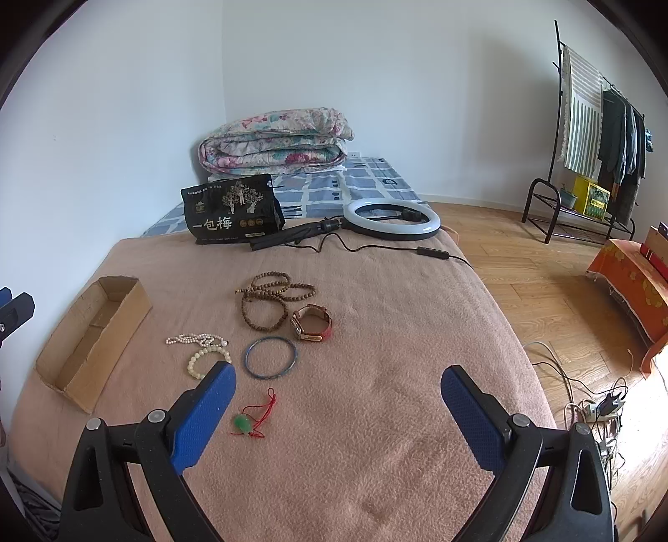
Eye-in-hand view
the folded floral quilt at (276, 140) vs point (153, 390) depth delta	77.2 cm.
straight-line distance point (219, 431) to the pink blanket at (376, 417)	17.9 cm.
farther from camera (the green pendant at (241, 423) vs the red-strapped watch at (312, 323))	The red-strapped watch.
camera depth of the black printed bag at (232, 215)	53.6 cm.
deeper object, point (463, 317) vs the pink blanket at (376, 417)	Point (463, 317).
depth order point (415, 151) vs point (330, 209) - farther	Point (415, 151).
